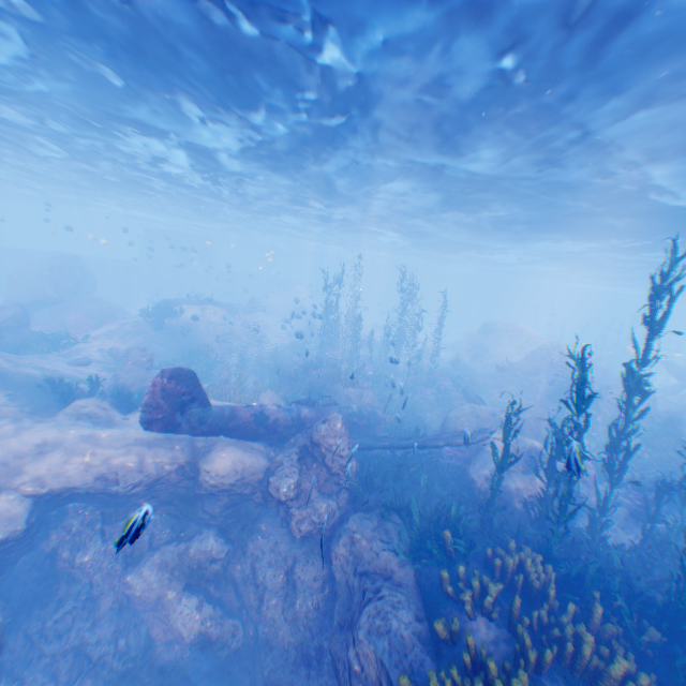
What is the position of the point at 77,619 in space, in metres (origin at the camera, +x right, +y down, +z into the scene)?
(-7.43, 7.73, 9.60)

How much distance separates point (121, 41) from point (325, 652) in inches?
701

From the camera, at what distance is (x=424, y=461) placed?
13352mm

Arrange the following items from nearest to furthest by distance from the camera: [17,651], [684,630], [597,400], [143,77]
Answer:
[684,630]
[17,651]
[143,77]
[597,400]

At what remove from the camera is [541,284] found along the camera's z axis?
69.5 m

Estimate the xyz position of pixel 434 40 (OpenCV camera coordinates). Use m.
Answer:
(2.26, -7.47, 8.46)

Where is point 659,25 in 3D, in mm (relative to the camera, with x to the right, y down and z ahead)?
(6619, -6642, 7168)

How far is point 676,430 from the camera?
55.9ft

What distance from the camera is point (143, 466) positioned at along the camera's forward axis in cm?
1041

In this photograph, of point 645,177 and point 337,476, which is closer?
point 337,476

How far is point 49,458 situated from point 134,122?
15237 millimetres

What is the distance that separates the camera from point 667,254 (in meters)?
27.7

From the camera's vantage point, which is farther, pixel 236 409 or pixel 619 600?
pixel 236 409

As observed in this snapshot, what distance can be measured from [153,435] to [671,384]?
34.8 metres

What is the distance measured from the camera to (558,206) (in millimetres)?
19625

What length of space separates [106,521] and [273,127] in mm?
15918

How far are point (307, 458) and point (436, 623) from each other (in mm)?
6210

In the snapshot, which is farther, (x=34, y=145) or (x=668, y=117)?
(x=34, y=145)

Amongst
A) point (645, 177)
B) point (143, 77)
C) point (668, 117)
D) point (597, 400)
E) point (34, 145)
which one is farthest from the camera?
point (34, 145)

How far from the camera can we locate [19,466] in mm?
9578

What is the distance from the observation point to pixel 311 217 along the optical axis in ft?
109

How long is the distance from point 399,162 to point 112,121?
13957 millimetres

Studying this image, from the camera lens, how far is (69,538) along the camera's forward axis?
10.3 m
